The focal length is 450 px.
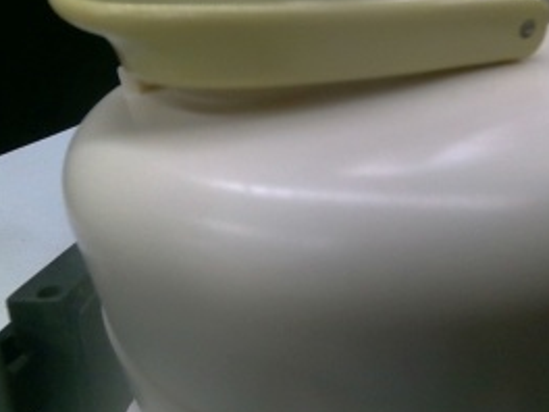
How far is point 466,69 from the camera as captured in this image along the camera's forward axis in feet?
0.213

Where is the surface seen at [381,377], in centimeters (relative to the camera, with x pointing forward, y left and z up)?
(4.7, -1.1, -1.8)

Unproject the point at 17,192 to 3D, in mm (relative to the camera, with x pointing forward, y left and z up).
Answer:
(374, 195, 11)

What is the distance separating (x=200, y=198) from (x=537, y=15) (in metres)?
0.054

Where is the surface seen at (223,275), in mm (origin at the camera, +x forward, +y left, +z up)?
(48, 5, -7)

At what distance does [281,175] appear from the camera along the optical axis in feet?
0.167

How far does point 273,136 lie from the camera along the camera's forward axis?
5.7cm

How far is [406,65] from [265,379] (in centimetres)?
4.5

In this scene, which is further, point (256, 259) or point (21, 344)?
point (21, 344)

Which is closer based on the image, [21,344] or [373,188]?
[373,188]

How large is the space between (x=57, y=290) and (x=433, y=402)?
54 millimetres

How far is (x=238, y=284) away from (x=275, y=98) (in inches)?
1.12

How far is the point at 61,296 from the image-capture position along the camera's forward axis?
0.068 metres

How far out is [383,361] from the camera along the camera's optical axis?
0.152 ft

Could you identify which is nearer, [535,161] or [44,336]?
[535,161]

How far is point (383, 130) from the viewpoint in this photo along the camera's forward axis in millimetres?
55

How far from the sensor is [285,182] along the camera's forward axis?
5.0 cm

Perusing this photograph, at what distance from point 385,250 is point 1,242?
32.9cm

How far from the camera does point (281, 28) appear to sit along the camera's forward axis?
0.056 m

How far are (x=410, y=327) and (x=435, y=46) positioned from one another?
3.9 cm

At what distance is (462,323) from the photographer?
43mm
